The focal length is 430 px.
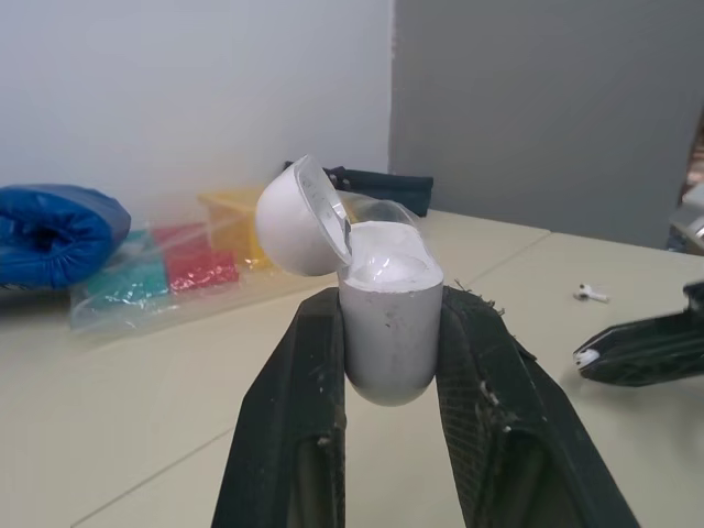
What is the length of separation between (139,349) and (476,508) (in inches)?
12.42

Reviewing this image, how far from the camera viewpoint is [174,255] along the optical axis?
1.523 feet

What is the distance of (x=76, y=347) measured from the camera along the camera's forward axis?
32.4 centimetres

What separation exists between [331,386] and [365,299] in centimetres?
1.8

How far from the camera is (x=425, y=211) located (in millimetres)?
792

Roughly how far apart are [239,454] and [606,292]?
43.9cm

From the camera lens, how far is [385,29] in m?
0.94

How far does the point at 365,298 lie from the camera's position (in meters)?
0.08

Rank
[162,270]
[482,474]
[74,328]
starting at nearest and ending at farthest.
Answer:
[482,474]
[74,328]
[162,270]

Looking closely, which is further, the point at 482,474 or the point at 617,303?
the point at 617,303

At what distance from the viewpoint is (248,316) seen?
0.37 meters

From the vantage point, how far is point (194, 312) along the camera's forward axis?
37.4 centimetres

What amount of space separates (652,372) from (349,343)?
0.738 ft

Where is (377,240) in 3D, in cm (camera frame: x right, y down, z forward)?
(0.5, -0.5, 8.5)

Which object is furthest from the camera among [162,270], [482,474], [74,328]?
[162,270]

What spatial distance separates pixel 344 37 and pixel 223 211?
530mm

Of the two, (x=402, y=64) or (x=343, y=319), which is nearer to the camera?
(x=343, y=319)

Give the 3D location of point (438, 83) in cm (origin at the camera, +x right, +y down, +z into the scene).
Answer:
(17.1, -36.3, 84.6)

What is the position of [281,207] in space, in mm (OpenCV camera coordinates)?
(-13, -10, 76)

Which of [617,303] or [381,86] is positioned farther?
[381,86]

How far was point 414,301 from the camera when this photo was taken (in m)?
0.07

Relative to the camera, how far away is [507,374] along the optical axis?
6.4 centimetres

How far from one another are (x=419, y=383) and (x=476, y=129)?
0.83m
